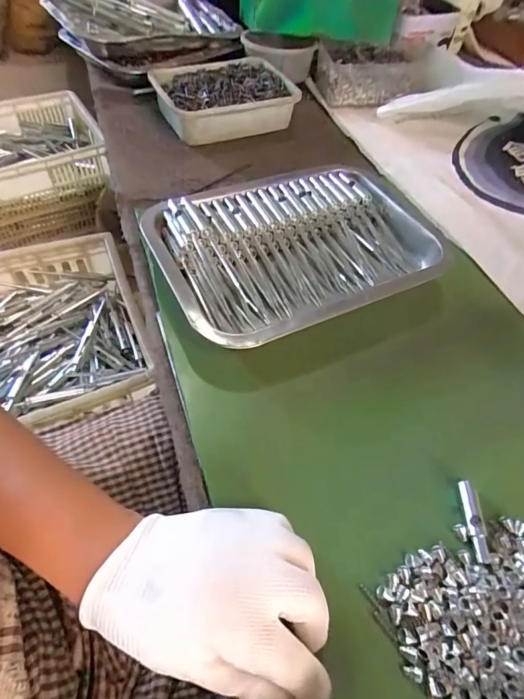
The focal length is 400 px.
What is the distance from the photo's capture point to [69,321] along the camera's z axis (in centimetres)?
75.8

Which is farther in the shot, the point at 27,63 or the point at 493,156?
the point at 27,63

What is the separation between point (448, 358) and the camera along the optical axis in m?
0.342

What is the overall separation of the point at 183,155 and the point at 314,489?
1.493 feet

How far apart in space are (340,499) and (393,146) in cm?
48.5

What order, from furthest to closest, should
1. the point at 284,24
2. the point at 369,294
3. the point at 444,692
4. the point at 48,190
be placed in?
the point at 48,190 > the point at 284,24 > the point at 369,294 > the point at 444,692

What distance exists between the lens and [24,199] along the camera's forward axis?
1.007 meters

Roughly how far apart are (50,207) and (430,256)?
1.026 m

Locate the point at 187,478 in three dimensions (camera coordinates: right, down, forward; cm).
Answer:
(-5.2, 9.1, 28.4)

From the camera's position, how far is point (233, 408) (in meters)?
0.311

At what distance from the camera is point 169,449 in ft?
1.328

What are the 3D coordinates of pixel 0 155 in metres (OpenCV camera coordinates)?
(-0.668, -0.496, 1.031)

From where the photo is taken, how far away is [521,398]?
1.089 feet

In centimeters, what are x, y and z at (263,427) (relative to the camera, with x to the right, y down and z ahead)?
(0.1, 5.9, 30.8)

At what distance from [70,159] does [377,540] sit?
107.3 cm

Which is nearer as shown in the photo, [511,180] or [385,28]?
[511,180]

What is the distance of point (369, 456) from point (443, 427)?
66mm

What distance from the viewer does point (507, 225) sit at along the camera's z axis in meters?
0.459

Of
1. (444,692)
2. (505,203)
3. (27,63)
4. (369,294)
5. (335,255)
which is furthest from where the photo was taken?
(27,63)

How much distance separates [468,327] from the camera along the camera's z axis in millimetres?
353

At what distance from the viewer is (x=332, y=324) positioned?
13.41 inches

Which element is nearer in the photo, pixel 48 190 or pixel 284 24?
pixel 284 24

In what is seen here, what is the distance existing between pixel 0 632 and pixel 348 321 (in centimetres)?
30.9
